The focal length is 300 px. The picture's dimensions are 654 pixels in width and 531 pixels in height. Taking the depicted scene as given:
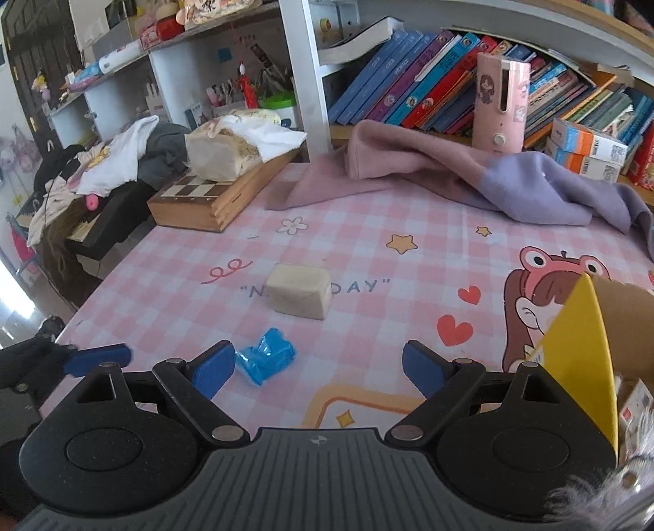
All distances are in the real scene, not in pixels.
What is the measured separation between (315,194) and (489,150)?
277mm

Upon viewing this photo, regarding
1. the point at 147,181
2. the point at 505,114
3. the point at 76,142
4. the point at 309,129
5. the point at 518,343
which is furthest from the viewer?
the point at 76,142

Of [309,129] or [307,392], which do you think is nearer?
[307,392]

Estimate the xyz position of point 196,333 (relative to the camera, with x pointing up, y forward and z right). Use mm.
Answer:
(-63, 291, -122)

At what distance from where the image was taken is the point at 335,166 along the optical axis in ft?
1.371

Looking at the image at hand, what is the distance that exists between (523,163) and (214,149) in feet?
1.358

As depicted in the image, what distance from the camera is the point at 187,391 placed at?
7.0cm

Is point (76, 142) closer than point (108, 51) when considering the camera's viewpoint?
No

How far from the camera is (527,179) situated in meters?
0.311

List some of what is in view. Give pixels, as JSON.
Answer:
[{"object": "yellow box", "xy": [589, 355]}]

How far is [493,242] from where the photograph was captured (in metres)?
0.323

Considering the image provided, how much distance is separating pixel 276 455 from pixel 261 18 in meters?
0.873

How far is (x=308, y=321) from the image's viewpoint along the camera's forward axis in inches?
11.21

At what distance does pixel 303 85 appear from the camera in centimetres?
42.5

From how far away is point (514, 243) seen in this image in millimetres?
318

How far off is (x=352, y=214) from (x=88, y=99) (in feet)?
3.218

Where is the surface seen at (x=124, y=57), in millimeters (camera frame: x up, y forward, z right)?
(607, 568, -543)

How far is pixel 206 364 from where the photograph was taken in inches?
3.90
